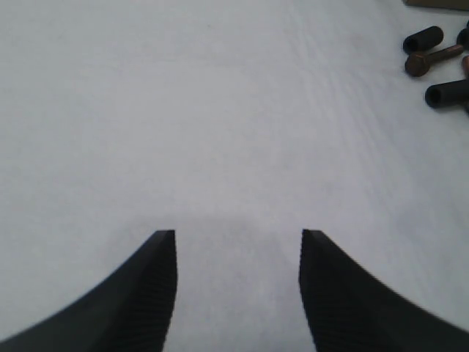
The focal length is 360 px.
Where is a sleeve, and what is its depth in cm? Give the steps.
Location: (423, 38)
Endpoints: (403, 49), (443, 32)
Size in pixels = sqrt((443 - 403)**2 + (49 - 32)**2) = 43 px
True size ~ 3.8 cm
Distance from the camera = focal length * true size / size in pixels = 360 * 3.8 / 43 = 31.8 cm
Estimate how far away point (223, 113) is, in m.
0.254
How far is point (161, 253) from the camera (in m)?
0.097
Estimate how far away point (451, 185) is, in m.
0.245
